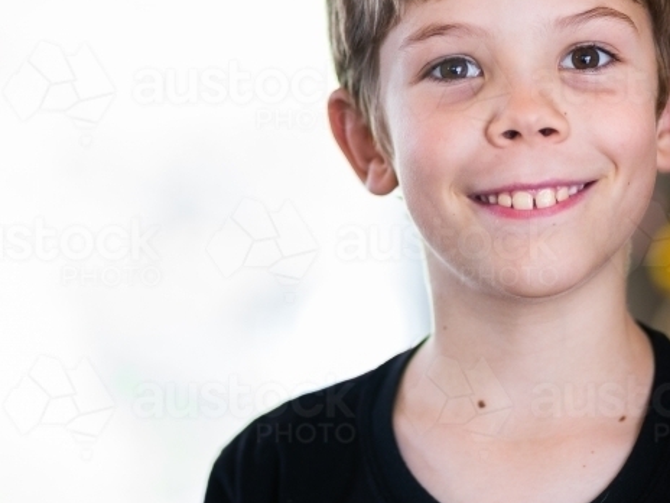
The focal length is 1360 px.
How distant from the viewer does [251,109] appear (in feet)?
11.4

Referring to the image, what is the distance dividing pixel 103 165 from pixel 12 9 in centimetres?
44

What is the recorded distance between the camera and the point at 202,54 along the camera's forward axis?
3408mm

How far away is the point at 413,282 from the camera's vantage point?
323 cm

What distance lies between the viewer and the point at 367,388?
48.4 inches

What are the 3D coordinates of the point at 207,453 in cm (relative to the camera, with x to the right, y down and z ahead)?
(-33, 51, 353)

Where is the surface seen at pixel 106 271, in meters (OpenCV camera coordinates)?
(-0.57, 0.05, 3.44)

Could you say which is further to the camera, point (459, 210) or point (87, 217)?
point (87, 217)

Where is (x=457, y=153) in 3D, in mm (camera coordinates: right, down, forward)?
(98, -78, 1086)

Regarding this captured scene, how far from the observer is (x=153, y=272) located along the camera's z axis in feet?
11.3

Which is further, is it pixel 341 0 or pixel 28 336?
pixel 28 336

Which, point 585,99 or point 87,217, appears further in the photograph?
point 87,217

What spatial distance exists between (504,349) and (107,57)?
7.84 feet

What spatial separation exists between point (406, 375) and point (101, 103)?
2327 mm

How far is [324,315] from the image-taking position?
3518 millimetres

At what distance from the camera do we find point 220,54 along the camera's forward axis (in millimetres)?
3407

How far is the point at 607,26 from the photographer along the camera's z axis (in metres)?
1.09

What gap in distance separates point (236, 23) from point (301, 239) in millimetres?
578

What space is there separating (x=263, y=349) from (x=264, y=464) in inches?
90.4

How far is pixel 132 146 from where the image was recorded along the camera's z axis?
11.3 ft

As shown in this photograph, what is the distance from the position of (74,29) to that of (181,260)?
63 cm
